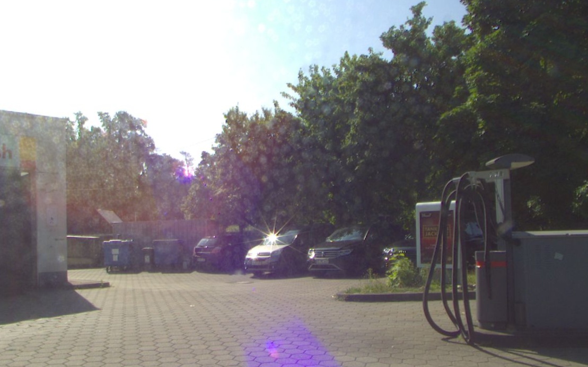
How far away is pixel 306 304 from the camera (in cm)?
987

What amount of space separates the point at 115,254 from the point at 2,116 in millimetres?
10217

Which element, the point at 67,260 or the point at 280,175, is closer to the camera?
the point at 67,260

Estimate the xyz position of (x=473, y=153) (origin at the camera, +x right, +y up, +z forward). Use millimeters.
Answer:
(4995, 785, 15704)

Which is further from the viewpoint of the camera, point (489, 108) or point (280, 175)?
point (280, 175)

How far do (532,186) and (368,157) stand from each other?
5.37m

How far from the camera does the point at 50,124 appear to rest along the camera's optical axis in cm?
1373

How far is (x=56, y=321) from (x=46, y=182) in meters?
6.53

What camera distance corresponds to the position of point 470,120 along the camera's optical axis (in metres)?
16.0

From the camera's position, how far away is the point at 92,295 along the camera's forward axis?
11.3 meters

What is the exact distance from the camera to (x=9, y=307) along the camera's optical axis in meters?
9.50

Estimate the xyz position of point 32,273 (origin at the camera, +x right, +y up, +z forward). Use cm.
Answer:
(-710, -233, 1323)

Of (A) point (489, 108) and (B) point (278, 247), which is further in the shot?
(B) point (278, 247)

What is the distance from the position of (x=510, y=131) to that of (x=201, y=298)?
934 centimetres

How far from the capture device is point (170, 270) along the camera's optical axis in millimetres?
21986

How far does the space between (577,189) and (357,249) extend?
6063 mm

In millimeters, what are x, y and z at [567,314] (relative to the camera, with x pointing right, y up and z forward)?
(3069, -1452, 6324)

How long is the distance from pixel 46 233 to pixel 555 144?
14147 mm

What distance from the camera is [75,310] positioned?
9082 millimetres

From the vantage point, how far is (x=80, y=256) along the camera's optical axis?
85.2ft

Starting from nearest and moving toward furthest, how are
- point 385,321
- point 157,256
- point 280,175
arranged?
point 385,321, point 157,256, point 280,175

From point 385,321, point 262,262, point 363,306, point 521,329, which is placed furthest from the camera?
point 262,262

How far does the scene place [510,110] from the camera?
48.0 ft
